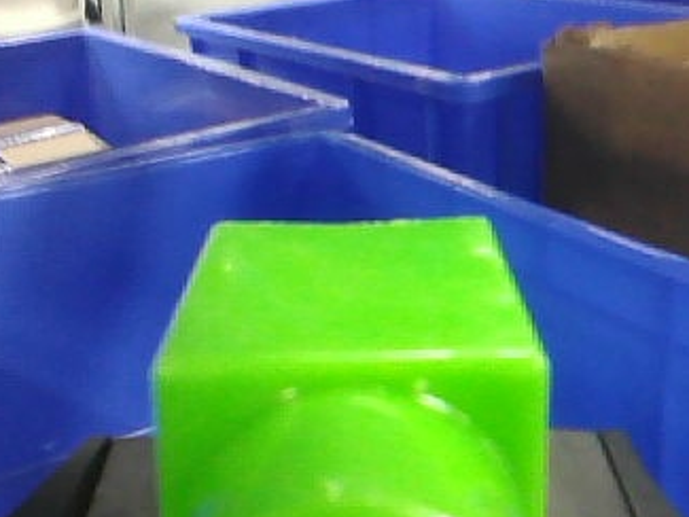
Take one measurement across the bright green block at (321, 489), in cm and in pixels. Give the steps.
Physical span ≈ 3.1 cm
Edges: (162, 489), (543, 489)
Span in pixels = 543 - 162 = 381 px
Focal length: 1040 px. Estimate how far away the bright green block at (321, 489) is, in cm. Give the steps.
Depth = focal length · physical span / span in pixels = 1040 · 3.1 / 381 = 8.5 cm
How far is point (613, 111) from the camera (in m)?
0.667
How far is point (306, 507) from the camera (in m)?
0.073
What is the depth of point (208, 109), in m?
0.784
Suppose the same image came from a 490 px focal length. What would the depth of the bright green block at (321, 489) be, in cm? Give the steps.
Depth = focal length · physical span / span in pixels = 490 · 3.1 / 381 = 4.0 cm
